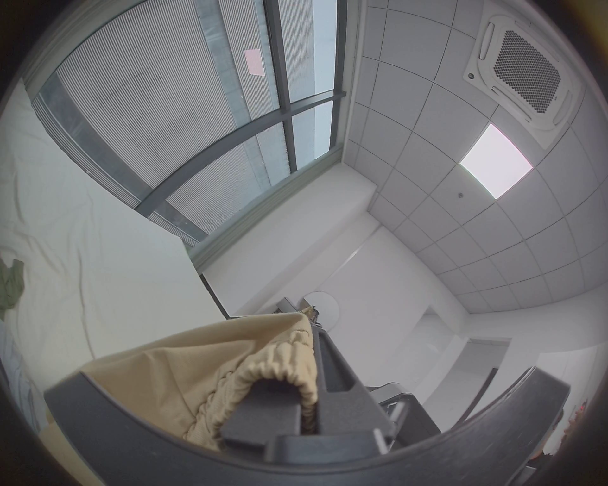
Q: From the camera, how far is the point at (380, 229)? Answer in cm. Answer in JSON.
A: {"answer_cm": 304.8}
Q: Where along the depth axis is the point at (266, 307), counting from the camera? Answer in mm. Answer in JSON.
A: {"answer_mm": 2557}
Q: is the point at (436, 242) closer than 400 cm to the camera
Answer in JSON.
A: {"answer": true}
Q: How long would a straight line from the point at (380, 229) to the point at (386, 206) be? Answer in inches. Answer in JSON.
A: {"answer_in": 20.9}
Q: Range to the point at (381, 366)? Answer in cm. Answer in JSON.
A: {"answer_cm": 224.9}
